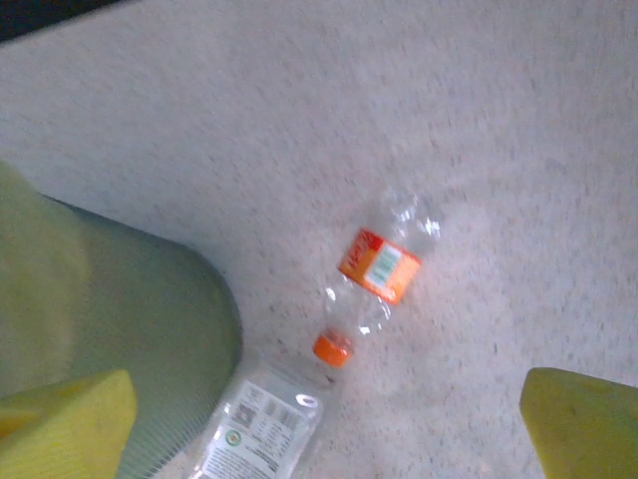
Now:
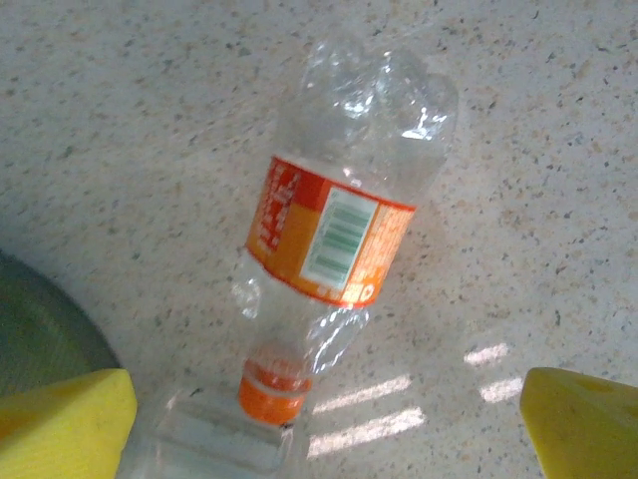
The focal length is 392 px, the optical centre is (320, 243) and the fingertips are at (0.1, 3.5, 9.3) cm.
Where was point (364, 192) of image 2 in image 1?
[398, 247]
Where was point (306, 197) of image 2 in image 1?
[373, 245]
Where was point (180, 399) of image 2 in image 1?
[273, 353]
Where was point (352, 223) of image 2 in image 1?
[391, 259]
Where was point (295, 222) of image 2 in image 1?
[366, 256]
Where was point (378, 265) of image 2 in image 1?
[398, 282]
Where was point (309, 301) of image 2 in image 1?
[365, 292]
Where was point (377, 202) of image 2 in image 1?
[403, 252]
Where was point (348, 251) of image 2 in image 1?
[386, 271]
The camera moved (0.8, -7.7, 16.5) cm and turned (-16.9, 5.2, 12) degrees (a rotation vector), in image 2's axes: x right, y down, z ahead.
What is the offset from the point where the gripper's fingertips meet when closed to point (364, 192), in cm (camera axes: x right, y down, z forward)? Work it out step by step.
In image 1: (398, 247)
Lens distortion: small
Corrected for the turn = (398, 247) rotated by (16.9, -5.2, -12) degrees = (351, 116)
Parallax in y = 116 − 192 = -76 px
Pixels from centre = 116 − 243 = -127 px
Depth = (focal length × move down − pixels from centre × move ahead) / parallax = (392 × (-7.7) − (-127) × 16.5) / (-76) = (-3018.4 − (-2095.5)) / (-76) = -922.9 / (-76) = 12.1 cm
Right of the camera = (x − centre x) × depth / focal length = (364 − 320) × 12.1 / 392 = 1.4 cm
Down from the camera = (y − centre y) × depth / focal length = (192 − 243) × 12.1 / 392 = -1.6 cm
Offset = (right, down, depth) − fingertips = (1.4, -1.6, 12.1) − (0.1, 3.5, 9.3) = (1.3, -5.1, 2.8) cm
Between the fingers? no
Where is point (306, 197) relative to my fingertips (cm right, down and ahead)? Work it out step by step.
In image 1: (373, 245)
Lens distortion: small
Corrected for the turn = (373, 245) rotated by (16.9, -5.2, -12) degrees = (325, 119)
Parallax in y = 119 − 197 = -78 px
Pixels from centre = 119 − 243 = -124 px
Depth = (focal length × move down − pixels from centre × move ahead) / parallax = (392 × (-7.7) − (-124) × 16.5) / (-78) = (-3018.4 − (-2046)) / (-78) = -972.4 / (-78) = 12.5 cm
Right of the camera = (x − centre x) × depth / focal length = (306 − 320) × 12.5 / 392 = -0.4 cm
Down from the camera = (y − centre y) × depth / focal length = (197 − 243) × 12.5 / 392 = -1.5 cm
Offset = (right, down, depth) − fingertips = (-0.4, -1.5, 12.5) − (0.1, 3.5, 9.3) = (-0.5, -5.0, 3.2) cm
Between the fingers? no
